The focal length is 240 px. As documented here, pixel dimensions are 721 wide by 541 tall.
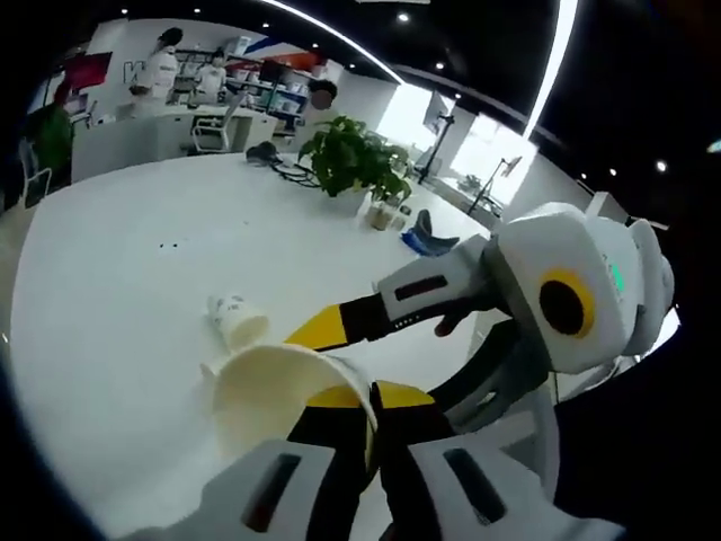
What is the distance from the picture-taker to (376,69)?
14.778 feet

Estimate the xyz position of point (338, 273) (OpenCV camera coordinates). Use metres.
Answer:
(-0.063, 0.009, 0.532)

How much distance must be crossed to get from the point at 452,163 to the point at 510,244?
5.75 m

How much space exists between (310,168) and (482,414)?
118.5 centimetres

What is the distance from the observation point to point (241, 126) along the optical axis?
2.32 meters

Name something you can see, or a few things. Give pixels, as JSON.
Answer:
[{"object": "table", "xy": [124, 259]}]

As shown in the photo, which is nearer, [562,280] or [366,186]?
[562,280]

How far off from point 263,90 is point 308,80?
133.0 cm

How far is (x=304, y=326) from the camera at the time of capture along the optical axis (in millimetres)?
122

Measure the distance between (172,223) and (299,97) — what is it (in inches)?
227.43

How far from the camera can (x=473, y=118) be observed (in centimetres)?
437.7

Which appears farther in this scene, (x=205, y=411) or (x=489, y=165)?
(x=489, y=165)

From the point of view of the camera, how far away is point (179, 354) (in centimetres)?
24.1

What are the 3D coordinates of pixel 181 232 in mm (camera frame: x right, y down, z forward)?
(-412, -81, 409)

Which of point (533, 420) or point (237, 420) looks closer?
point (237, 420)

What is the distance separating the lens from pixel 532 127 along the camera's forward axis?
3.11 m

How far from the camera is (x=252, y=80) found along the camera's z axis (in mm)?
3315

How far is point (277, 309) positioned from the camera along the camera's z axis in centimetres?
38.7
